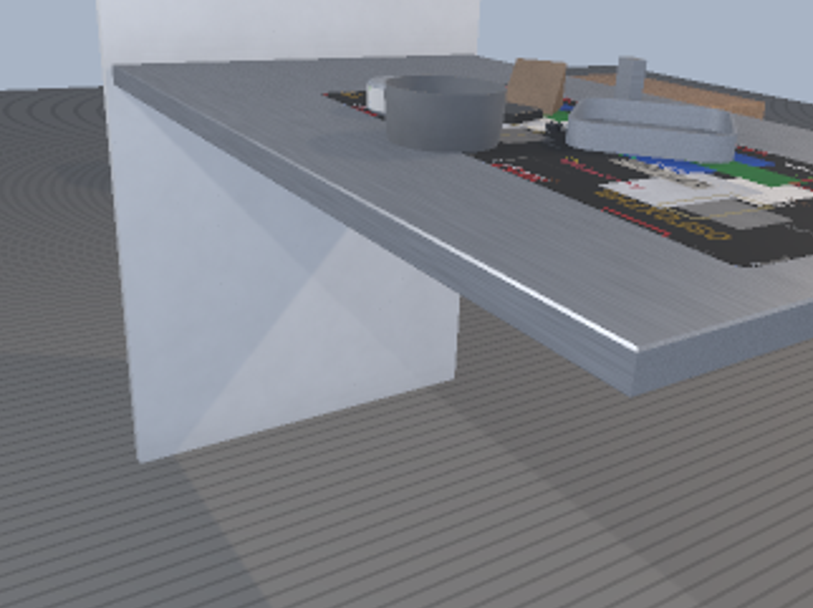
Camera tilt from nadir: 67 degrees
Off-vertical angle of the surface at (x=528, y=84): 51 degrees
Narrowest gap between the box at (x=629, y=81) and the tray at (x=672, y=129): 157 millimeters
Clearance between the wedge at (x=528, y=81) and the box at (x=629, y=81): 117 millimeters
